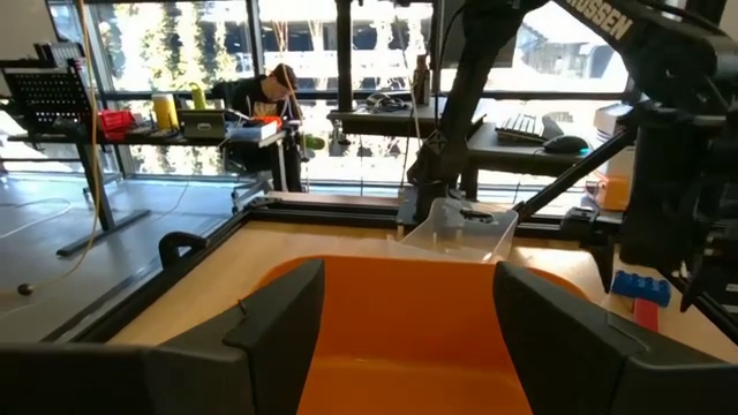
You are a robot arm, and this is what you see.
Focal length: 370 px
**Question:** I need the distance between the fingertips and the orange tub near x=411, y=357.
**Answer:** Estimated at 31.0 cm.

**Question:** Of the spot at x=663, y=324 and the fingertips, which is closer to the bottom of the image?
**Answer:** The spot at x=663, y=324 is nearer the bottom of the image than the fingertips.

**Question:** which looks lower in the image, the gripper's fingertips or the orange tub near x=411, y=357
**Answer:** In the image, the orange tub near x=411, y=357 appears lower than the gripper's fingertips.

